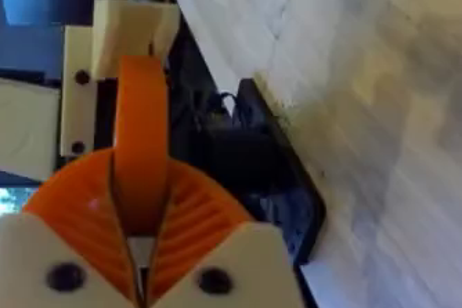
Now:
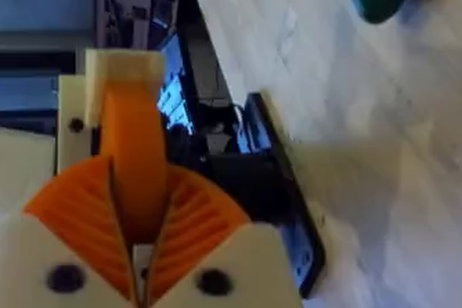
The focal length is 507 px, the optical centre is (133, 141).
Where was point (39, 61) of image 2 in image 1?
hidden
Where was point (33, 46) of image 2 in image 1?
hidden
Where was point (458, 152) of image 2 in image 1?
[459, 42]
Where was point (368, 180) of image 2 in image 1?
[368, 112]
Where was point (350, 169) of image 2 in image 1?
[349, 109]
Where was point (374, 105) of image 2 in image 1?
[371, 37]
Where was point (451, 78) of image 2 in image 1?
out of view
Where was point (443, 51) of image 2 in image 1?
out of view
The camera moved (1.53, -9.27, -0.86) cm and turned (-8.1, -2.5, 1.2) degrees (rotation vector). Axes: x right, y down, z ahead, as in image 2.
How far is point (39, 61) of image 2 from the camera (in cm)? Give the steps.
In image 1: hidden, so can't triangulate
Depth ≈ 354.0 cm
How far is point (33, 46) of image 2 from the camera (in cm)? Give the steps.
In image 1: hidden, so can't triangulate
Depth ≈ 345.8 cm
